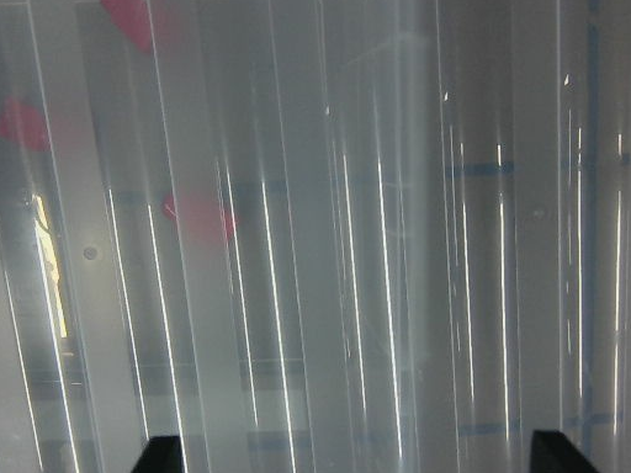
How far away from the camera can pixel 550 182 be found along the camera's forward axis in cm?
31.2

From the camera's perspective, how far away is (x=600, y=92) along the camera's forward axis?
30.4cm

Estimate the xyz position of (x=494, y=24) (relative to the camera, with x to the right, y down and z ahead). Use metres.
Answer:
(0.093, -0.111, 0.297)

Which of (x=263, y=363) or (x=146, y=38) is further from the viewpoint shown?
(x=263, y=363)

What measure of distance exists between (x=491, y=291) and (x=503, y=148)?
81 millimetres

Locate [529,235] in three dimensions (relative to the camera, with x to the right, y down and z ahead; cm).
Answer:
(11.9, 0.0, 31.8)

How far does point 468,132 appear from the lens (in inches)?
12.11

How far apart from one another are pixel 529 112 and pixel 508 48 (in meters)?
0.036

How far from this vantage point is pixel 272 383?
1.090 feet

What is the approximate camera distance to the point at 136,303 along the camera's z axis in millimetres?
320

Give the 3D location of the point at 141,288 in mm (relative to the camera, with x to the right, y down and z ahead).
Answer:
(-98, 29, 319)

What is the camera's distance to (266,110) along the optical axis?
30.4 centimetres

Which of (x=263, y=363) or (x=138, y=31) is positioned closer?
(x=138, y=31)

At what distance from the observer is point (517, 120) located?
12.05 inches

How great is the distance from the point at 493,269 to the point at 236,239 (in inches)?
5.74

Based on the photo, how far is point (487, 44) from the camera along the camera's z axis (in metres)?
0.299

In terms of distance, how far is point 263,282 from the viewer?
1.054ft

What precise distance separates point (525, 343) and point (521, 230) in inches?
2.61

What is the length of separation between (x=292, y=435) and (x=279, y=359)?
0.049 metres

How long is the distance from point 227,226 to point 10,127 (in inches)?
4.93
